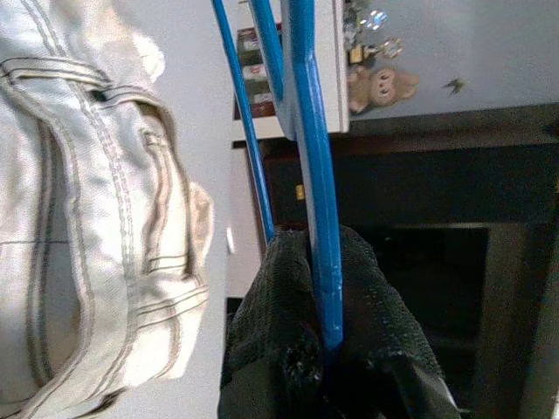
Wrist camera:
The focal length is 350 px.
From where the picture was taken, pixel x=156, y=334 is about 180 mm away.
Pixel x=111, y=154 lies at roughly 182 mm from the camera.
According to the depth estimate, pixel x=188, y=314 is 215 mm from the camera.
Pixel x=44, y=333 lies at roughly 169 mm from the camera.
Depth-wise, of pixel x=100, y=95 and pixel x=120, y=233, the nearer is pixel x=120, y=233.
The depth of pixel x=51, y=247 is 173 mm.
